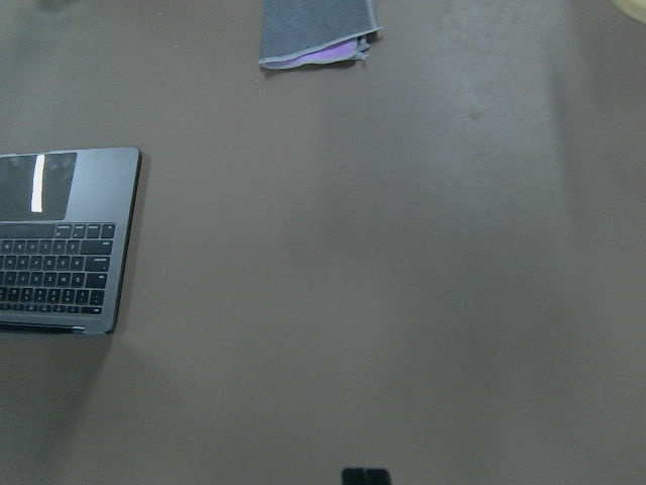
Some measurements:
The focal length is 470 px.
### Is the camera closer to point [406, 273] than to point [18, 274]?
yes

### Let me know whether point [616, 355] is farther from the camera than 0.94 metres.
no

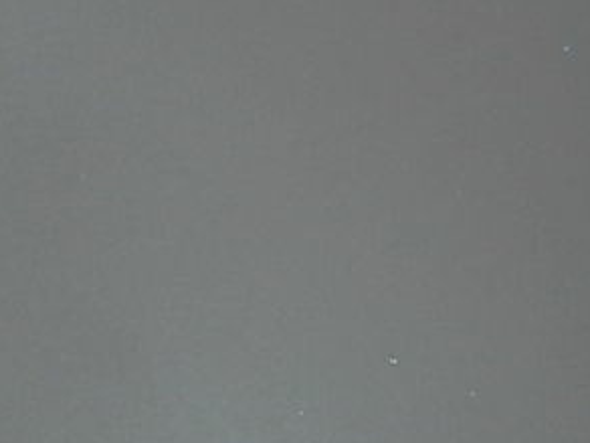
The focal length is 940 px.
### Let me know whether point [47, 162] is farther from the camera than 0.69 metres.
no

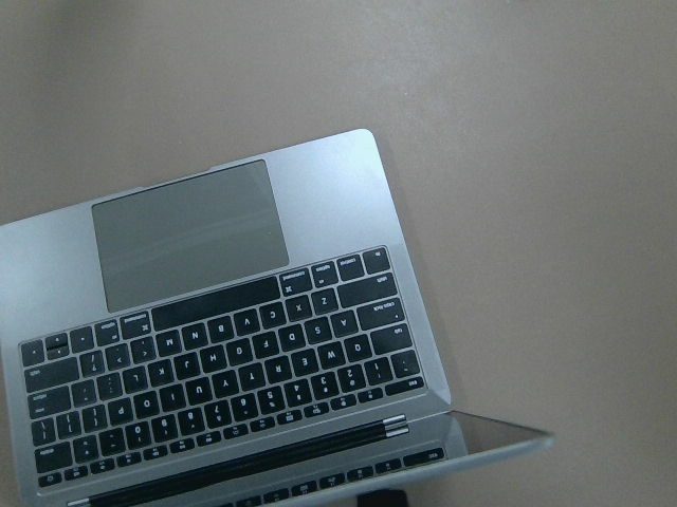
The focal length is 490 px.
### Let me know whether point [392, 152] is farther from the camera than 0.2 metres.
yes

